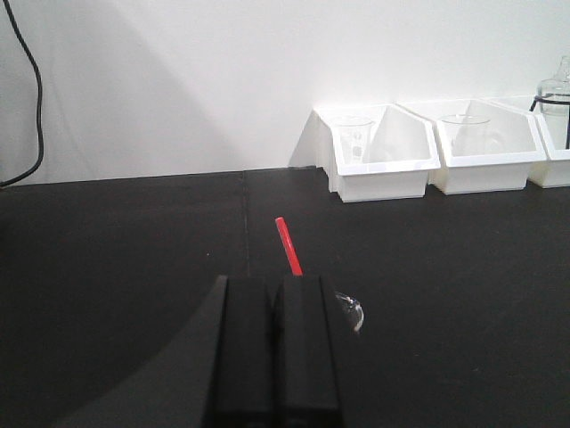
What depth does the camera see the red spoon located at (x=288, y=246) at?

approx. 338 mm

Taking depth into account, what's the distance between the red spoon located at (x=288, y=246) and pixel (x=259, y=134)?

approx. 535 mm

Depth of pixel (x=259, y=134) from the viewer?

approx. 848 mm

